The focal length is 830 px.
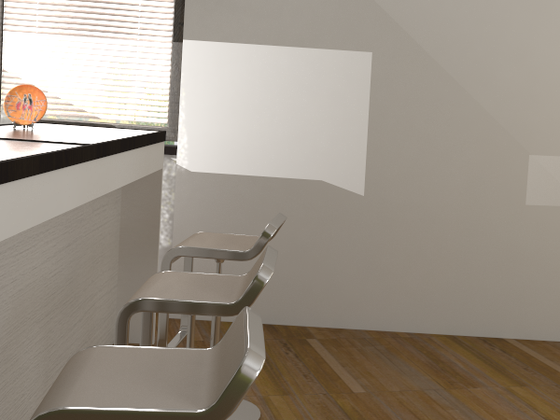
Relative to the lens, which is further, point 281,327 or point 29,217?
point 281,327

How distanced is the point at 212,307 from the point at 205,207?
2.55 meters

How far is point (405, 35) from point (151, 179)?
1.68m

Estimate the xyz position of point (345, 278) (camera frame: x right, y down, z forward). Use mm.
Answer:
(394, 409, 4940)

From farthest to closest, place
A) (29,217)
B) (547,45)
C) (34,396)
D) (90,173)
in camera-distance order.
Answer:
(547,45)
(34,396)
(90,173)
(29,217)

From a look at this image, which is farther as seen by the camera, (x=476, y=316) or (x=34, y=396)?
(x=476, y=316)

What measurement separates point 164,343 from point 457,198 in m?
2.24

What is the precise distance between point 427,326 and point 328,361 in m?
0.90

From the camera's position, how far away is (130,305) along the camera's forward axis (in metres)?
2.40

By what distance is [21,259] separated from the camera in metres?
2.87

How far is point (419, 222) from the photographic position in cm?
488

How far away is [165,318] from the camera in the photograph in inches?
130

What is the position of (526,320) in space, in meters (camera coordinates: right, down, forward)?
(1.49, 0.67, 4.94)

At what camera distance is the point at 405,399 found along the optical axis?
3.83 metres

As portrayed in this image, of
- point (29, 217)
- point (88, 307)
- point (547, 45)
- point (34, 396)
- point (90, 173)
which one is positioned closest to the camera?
point (29, 217)

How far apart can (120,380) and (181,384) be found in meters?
0.12

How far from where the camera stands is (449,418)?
11.8 feet

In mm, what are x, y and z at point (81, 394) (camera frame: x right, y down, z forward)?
(-378, 352, 1622)

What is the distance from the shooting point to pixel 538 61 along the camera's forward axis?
15.6ft

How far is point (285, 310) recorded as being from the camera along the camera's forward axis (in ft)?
16.3

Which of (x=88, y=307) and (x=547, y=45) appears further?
(x=547, y=45)

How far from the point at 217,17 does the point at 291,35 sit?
0.43 meters

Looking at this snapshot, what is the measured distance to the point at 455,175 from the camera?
4843 millimetres
